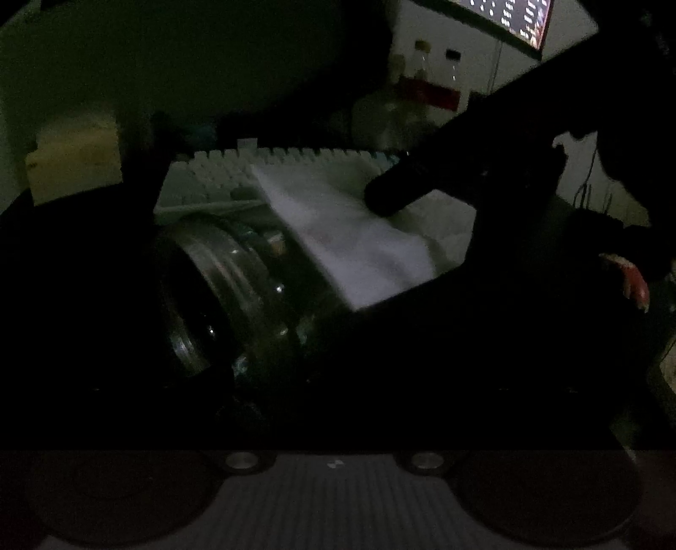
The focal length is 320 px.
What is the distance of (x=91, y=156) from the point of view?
273mm

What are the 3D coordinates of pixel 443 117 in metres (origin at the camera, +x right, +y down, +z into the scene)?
(0.228, -0.353, 0.575)

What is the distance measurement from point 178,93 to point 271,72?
15.3 cm

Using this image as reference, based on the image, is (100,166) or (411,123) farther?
(411,123)

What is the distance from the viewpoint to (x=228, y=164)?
31.1 cm

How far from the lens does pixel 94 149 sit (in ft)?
0.89

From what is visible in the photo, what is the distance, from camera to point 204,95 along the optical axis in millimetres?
412

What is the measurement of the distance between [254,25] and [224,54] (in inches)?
2.71

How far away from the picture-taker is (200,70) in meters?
0.38

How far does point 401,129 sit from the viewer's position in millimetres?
567

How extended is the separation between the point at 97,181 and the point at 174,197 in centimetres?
15.4

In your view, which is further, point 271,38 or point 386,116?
point 386,116

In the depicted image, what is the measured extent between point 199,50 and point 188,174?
0.26m

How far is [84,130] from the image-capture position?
26.4cm

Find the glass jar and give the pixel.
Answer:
(228, 296)

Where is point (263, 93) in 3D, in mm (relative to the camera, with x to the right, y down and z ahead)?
(-117, -316, 447)

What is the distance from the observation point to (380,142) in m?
0.57

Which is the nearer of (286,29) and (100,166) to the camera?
(100,166)
